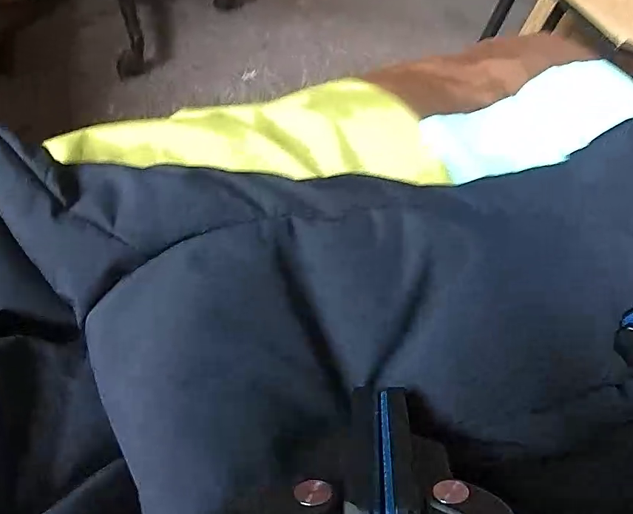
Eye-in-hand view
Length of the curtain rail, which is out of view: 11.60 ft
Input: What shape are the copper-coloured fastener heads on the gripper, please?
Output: Round, like small discs.
Input: Which has more distance from the camera: the spot at (100, 54) or the spot at (398, 428)?
Output: the spot at (100, 54)
Input: Estimate the distance from the camera to the spot at (594, 304). Report lengths in centimetres. Roughly is fine.
Output: 16 cm
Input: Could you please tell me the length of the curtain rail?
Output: 11.60 ft
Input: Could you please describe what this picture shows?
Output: A dark navy, padded-looking piece of fabric fills most of the view, with yellow, brown and pale blue material behind it and a gripper at the bottom edge.
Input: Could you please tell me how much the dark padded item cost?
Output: I'm sorry, but the photo can't show what it cost.
Input: Is the point at pixel (290, 129) at a shallower depth than the large navy padded jacket at pixel (364, 262)? (yes/no)
Output: no
